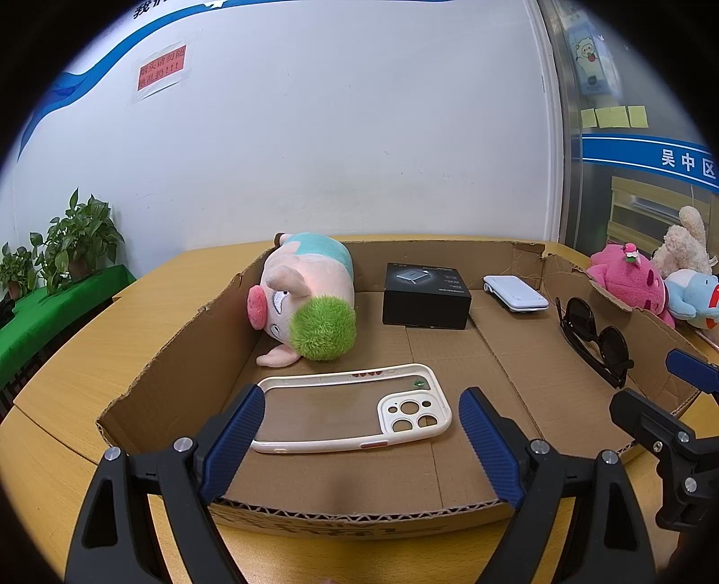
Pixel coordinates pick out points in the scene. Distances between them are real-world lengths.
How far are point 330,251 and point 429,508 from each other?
0.256m

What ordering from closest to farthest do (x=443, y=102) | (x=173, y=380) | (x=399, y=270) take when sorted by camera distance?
(x=173, y=380) → (x=399, y=270) → (x=443, y=102)

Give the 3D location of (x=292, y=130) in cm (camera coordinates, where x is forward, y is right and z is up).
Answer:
(67.0, -20.1, 52.9)

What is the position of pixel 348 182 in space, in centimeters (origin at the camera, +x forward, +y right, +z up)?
(75.6, -3.5, 37.8)

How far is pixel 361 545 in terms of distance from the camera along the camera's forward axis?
114 millimetres

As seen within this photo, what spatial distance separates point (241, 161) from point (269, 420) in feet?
2.617

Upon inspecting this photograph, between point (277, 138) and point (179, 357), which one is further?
point (277, 138)

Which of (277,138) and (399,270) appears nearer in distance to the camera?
(399,270)

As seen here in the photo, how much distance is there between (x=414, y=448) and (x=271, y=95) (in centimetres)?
90.9

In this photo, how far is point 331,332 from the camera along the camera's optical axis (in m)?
0.221

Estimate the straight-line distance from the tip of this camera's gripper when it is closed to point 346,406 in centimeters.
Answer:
9.0

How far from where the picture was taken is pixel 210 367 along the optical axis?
19.3cm

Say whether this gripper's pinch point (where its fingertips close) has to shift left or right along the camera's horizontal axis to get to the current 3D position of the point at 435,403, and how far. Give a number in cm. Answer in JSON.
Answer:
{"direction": "right", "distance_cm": 5.8}

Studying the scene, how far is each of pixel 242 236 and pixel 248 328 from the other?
66.1cm

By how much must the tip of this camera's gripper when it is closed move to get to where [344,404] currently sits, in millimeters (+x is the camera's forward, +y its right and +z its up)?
(81, -13, -40)

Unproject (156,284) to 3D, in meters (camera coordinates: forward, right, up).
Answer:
(0.511, -0.472, 0.060)

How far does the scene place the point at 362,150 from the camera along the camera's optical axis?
2.337 ft

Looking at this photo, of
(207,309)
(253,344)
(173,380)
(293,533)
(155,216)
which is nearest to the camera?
(293,533)

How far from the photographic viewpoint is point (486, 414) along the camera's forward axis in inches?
3.41

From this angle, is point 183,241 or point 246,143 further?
point 183,241

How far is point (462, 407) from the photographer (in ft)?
0.353

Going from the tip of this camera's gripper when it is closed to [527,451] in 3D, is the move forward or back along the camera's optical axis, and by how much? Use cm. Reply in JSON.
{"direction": "back", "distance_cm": 6.7}

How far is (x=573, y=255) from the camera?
0.669 m

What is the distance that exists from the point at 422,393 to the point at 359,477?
0.290 feet

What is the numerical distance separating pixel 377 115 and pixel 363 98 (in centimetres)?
6.9

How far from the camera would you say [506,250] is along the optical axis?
1.278 feet

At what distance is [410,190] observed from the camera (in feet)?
2.533
